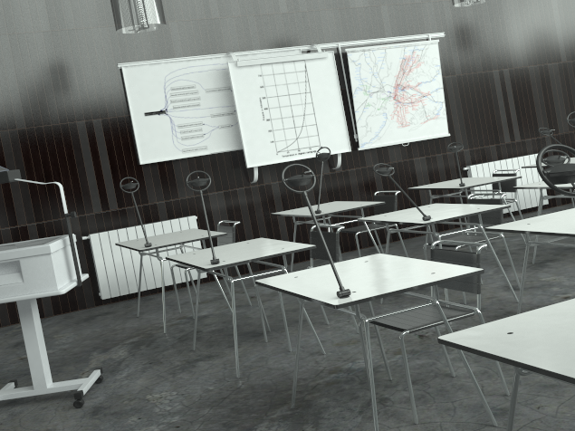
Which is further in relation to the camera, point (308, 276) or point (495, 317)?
point (495, 317)

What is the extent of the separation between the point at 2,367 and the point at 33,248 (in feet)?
5.87

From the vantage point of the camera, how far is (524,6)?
9669 millimetres

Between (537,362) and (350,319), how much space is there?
11.9 feet

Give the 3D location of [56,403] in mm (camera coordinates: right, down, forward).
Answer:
(-1331, 1079, 4718)

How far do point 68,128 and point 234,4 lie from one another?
2135 mm

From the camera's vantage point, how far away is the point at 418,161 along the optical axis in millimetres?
9061

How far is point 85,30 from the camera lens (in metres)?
7.59

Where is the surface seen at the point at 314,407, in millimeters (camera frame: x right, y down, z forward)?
(133, 933, 3972)

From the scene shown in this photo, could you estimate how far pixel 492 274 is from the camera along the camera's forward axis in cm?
642

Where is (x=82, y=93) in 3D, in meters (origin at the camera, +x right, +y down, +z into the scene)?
(-1.94, -1.16, 7.58)

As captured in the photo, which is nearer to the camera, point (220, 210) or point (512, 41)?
point (220, 210)

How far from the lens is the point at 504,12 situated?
31.3 feet

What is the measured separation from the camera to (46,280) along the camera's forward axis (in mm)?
4443

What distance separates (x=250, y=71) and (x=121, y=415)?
14.7 ft

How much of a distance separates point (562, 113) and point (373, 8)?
2.87 meters

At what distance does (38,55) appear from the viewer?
7.42m

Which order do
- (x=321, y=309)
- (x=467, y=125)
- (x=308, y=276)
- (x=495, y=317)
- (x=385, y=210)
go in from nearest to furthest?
(x=308, y=276) < (x=495, y=317) < (x=321, y=309) < (x=385, y=210) < (x=467, y=125)

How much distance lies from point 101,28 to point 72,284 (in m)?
3.79

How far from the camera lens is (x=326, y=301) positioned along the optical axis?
318cm

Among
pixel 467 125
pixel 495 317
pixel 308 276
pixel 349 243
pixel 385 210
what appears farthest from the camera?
pixel 467 125

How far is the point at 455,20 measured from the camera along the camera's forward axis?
927 centimetres

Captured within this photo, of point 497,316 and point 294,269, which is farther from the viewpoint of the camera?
point 294,269
